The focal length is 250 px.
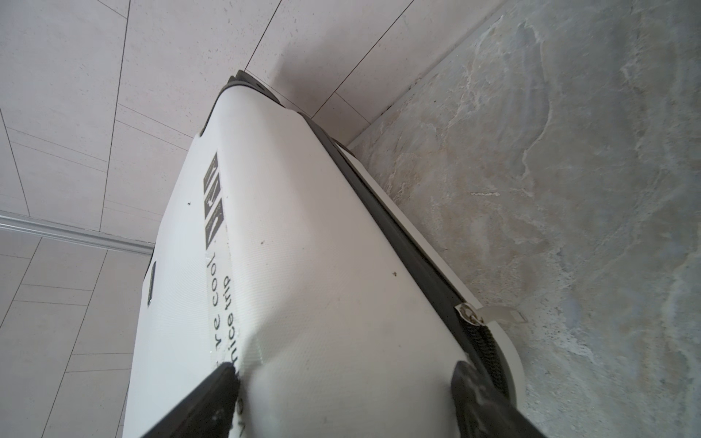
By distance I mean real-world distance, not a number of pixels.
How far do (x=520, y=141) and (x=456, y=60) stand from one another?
15.3cm

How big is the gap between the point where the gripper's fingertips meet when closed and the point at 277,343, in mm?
25

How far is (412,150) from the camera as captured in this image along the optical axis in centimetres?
34.1

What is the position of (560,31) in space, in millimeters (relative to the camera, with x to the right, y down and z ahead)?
(215, -186, 238)

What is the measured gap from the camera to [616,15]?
0.691 ft

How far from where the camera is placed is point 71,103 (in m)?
0.389

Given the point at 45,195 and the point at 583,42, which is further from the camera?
the point at 45,195

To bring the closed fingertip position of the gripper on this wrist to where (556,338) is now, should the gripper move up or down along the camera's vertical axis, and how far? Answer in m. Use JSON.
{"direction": "down", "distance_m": 0.023}

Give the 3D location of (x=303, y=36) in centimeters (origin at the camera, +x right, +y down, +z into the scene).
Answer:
(-4.6, -25.3, 33.2)

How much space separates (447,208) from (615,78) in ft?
0.516

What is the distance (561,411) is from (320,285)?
0.691 ft

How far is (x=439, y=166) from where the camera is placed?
30.3 cm

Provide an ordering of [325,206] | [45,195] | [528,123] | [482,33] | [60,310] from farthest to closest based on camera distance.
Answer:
1. [60,310]
2. [45,195]
3. [482,33]
4. [528,123]
5. [325,206]

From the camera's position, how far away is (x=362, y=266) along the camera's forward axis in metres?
0.119

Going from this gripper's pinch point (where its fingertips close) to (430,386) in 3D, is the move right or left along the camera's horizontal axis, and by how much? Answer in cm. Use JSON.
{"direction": "right", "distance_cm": 3.6}

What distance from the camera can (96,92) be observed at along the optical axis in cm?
37.8

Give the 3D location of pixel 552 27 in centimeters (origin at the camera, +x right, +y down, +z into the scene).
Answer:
(21.3, -19.4, 24.5)

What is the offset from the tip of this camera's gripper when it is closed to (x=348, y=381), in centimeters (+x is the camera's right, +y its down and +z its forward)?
(0.5, -0.2, -0.7)

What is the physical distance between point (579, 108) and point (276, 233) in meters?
0.276

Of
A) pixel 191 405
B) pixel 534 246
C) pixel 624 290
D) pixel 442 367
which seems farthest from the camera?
pixel 534 246

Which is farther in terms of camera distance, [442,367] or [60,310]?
[60,310]

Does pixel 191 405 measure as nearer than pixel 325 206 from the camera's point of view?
Yes

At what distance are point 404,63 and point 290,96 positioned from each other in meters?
0.184

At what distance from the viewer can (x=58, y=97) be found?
379mm

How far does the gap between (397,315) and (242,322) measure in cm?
6.7

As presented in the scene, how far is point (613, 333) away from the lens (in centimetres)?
16.9

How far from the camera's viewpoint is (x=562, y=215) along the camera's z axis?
0.204m
